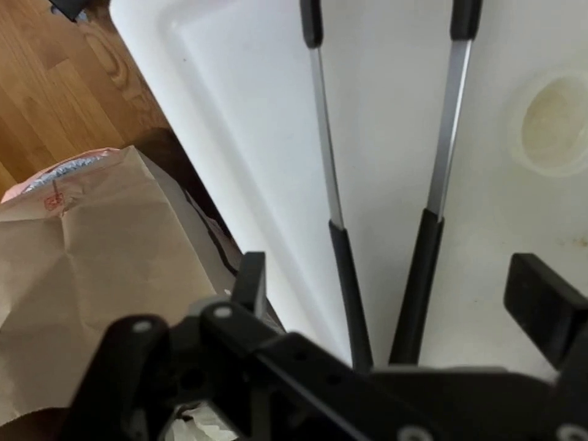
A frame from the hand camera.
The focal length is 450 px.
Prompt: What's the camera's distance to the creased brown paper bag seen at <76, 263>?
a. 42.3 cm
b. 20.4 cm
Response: a.

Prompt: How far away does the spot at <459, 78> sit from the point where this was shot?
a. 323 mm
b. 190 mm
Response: b.

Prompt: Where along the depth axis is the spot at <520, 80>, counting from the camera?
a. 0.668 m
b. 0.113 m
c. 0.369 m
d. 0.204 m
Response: d.

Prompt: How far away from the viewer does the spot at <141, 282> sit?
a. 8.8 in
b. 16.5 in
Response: b.

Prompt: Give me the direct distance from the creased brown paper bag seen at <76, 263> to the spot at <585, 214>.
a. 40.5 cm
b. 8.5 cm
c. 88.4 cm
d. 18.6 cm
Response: a.

